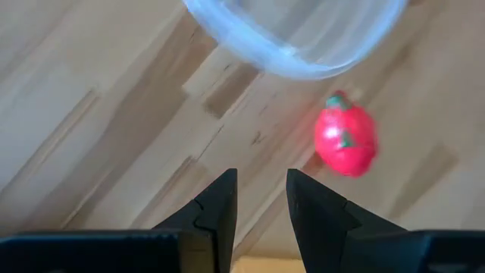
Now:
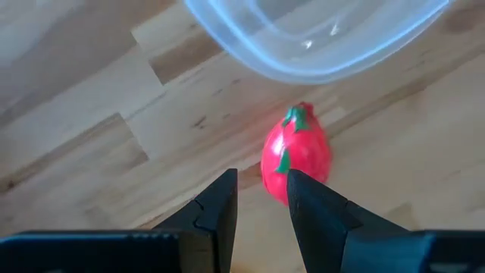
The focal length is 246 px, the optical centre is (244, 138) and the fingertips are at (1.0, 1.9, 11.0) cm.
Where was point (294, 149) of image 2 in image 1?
[347, 125]
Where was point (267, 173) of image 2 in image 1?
[328, 155]
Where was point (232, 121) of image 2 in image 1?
[281, 128]
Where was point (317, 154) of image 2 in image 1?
[364, 123]
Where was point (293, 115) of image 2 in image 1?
[337, 101]
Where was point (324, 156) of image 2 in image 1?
[371, 123]
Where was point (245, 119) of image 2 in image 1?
[291, 122]
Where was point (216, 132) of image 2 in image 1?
[272, 141]
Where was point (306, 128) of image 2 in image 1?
[348, 107]
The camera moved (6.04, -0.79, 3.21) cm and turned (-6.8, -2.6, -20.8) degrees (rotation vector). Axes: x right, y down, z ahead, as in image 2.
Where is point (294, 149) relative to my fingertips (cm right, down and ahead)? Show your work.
Same point in image 1: (347, 125)
Lens distortion: small
Without the rotation = (347, 125) rotated by (6.8, 2.6, 20.8) degrees = (364, 136)
Shift in x = 364 - 294 = 70 px
Pixels from centre = 364 - 244 = 120 px
Depth = (focal length × move right - pixels from centre × move ahead) / shift = (246 × 6.04 - 120 × 3.21) / 70 = (1485.84 - 385.2) / 70 = 1100.64 / 70 = 15.7 cm
Right of the camera = (x - centre x) × depth / focal length = (294 - 244) × 15.7 / 246 = 3.2 cm
Down from the camera = (y - centre y) × depth / focal length = (149 - 138) × 15.7 / 246 = 0.7 cm
From the fingertips = (right, down, depth) - fingertips = (3.2, 0.7, 15.7) - (1.0, 1.9, 11.0) = (2.2, -1.2, 4.7) cm
Between the fingers? no
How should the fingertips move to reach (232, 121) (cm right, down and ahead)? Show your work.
Same point in image 1: (281, 128)
Lens distortion: small
Without the rotation = (281, 128) rotated by (6.8, 2.6, 20.8) degrees = (299, 115)
Shift in x = 299 - 232 = 67 px
Pixels from centre = 299 - 244 = 55 px
Depth = (focal length × move right - pixels from centre × move ahead) / shift = (246 × 6.04 - 55 × 3.21) / 67 = (1485.84 - 176.55) / 67 = 1309.29 / 67 = 19.5 cm
Right of the camera = (x - centre x) × depth / focal length = (232 - 244) × 19.5 / 246 = -1.0 cm
Down from the camera = (y - centre y) × depth / focal length = (121 - 138) × 19.5 / 246 = -1.3 cm
From the fingertips = (right, down, depth) - fingertips = (-1.0, -1.3, 19.5) - (1.0, 1.9, 11.0) = (-2.0, -3.2, 8.5) cm
Between the fingers? no
